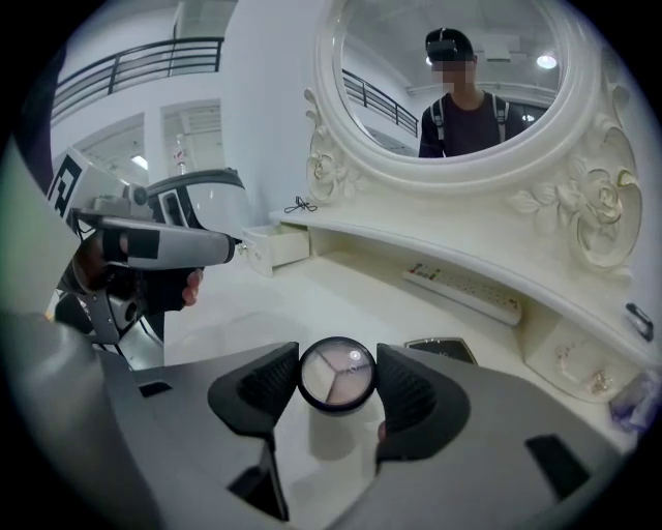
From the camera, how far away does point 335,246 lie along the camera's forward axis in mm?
378

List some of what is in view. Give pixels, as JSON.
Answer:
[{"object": "compact", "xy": [336, 378]}]

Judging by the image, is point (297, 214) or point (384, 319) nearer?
point (384, 319)

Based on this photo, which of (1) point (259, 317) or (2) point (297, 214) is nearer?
(1) point (259, 317)

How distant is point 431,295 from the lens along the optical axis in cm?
21.5

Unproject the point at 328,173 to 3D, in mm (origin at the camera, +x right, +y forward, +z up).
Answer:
(-16, 343, 227)

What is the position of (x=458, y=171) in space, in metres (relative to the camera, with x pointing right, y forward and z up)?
(0.172, 0.163, 0.134)

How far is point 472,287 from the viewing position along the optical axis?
0.184 m

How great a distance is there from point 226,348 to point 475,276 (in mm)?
348

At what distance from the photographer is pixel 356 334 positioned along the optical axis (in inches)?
6.59

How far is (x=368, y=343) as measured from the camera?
157mm

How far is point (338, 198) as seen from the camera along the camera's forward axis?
1.194ft

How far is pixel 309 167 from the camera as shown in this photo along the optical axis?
39.2 centimetres

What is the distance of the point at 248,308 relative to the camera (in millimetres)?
208

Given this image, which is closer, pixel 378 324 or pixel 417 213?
pixel 378 324

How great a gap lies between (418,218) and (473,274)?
12.6 centimetres

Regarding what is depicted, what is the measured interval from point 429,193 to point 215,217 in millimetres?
720

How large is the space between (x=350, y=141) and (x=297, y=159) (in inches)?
11.74
